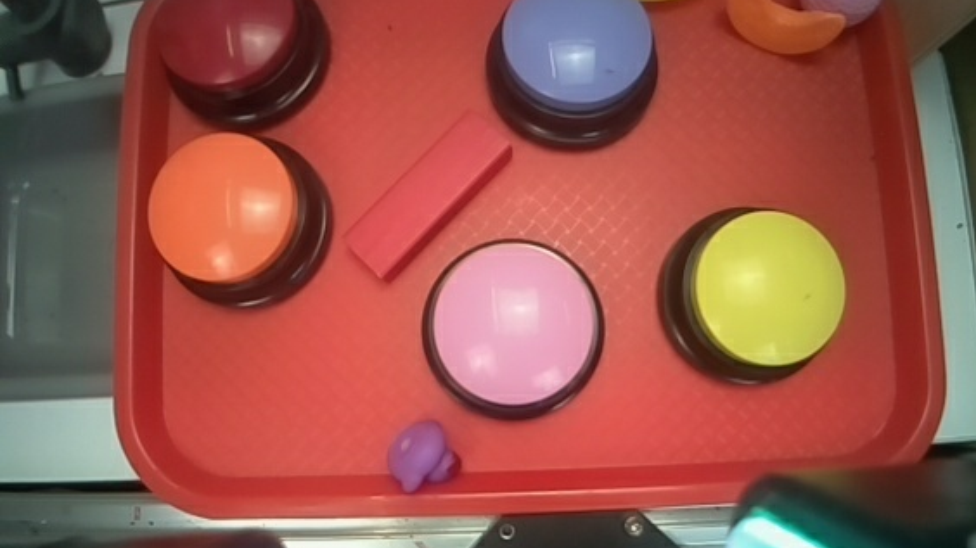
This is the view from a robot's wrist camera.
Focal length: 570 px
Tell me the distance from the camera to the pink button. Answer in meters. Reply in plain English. Looking through the camera, the pink button is about 0.255 meters away.
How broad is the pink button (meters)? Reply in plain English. The pink button is roughly 0.080 meters across.
